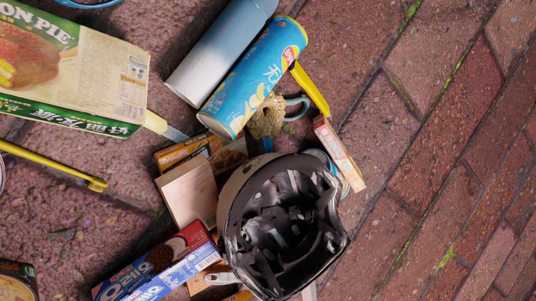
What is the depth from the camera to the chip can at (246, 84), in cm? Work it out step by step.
Edges: (297, 22), (210, 131)
Real size across the line of sight ≈ 22.0 cm
Size in pixels = √((297 - 210)² + (131 - 22)²) = 139 px
Focal length ≈ 380 px
Depth = focal length · real size / size in pixels = 380 · 22.0 / 139 = 60.1 cm
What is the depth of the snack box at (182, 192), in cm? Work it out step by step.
Edges: (179, 165), (210, 230)
Real size across the line of sight ≈ 11.9 cm
Size in pixels = √((210 - 179)² + (230 - 165)²) = 72 px
Depth = focal length · real size / size in pixels = 380 · 11.9 / 72 = 62.8 cm
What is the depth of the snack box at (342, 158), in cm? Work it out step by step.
Edges: (315, 116), (362, 190)
Real size across the line of sight ≈ 17.2 cm
Size in pixels = √((362 - 315)² + (190 - 116)²) = 88 px
Depth = focal length · real size / size in pixels = 380 · 17.2 / 88 = 74.3 cm
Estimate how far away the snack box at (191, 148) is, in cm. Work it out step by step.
Edges: (154, 153), (247, 153)
Real size across the line of sight ≈ 15.7 cm
Size in pixels = 247 - 154 = 93 px
Depth = focal length · real size / size in pixels = 380 · 15.7 / 93 = 64.2 cm
